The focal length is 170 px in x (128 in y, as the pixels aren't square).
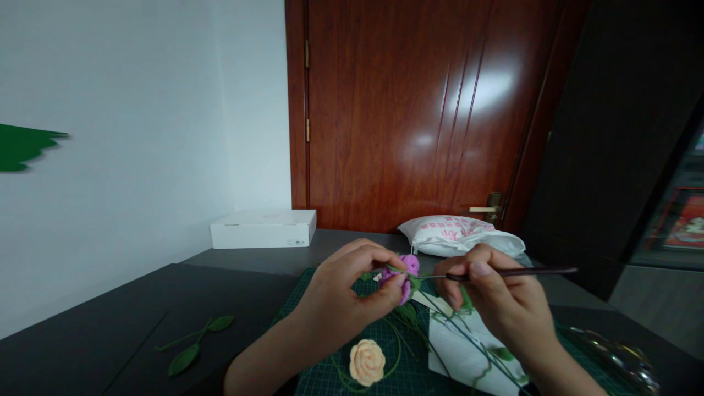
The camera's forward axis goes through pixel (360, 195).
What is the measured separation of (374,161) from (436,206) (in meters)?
0.409

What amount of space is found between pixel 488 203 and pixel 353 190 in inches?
24.52

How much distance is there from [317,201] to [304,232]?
0.282 metres

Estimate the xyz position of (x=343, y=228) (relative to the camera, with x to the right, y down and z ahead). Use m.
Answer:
(-0.090, 0.236, 0.926)

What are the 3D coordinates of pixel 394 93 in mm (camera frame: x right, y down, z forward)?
(140, -563, 727)

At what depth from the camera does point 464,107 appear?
28.24 inches

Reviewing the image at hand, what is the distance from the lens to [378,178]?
2.742 feet

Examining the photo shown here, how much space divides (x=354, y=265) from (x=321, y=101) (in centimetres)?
90.1

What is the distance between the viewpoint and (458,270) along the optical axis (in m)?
0.159

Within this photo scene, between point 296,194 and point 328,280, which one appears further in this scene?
point 296,194

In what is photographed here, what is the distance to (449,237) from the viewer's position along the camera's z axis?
0.563m

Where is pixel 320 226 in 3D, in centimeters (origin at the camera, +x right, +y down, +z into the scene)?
(-22.0, 23.0, 95.1)

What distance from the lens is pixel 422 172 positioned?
2.631 ft

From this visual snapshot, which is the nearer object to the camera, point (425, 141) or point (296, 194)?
point (425, 141)

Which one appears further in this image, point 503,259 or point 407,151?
point 407,151

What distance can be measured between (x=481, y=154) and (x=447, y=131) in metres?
0.196

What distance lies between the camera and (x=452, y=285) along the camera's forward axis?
161 millimetres

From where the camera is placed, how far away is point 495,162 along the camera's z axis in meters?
0.749

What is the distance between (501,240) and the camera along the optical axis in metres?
0.545

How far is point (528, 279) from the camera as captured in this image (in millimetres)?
151

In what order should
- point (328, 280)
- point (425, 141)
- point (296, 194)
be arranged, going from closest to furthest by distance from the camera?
point (328, 280), point (425, 141), point (296, 194)

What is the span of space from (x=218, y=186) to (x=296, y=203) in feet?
1.421

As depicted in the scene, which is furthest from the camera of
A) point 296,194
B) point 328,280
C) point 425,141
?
point 296,194
